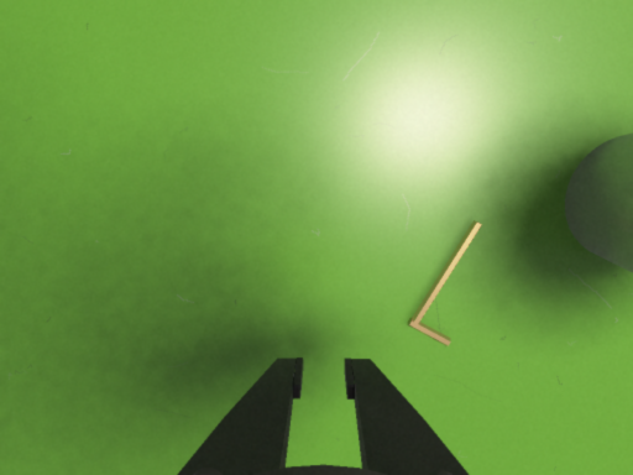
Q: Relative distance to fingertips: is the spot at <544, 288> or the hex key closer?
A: hex key
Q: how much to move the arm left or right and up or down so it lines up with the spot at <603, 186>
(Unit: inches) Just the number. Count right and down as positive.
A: +4.1, -2.3
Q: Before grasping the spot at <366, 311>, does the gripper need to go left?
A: no
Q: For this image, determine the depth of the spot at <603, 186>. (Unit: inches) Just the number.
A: 5.7
